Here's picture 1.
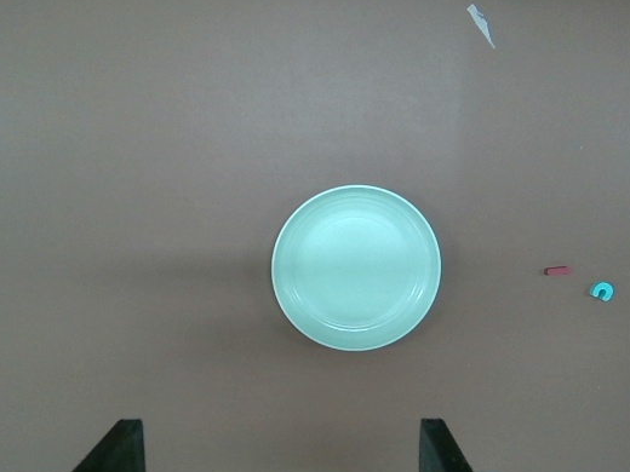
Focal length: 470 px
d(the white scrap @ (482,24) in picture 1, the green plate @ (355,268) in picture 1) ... 31.3 centimeters
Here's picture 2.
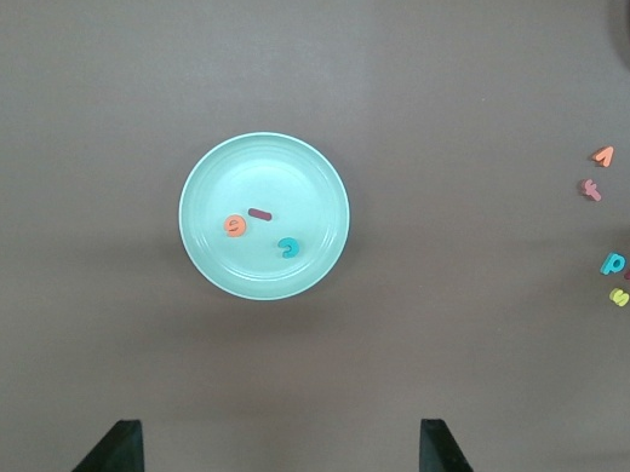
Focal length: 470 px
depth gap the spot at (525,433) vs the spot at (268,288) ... 11.4 centimeters
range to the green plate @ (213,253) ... 56.0 centimeters
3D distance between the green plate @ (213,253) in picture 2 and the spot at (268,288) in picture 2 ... 7.8 centimeters
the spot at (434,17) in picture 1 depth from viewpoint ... 53.6 centimeters
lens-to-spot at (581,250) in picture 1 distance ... 57.3 centimeters
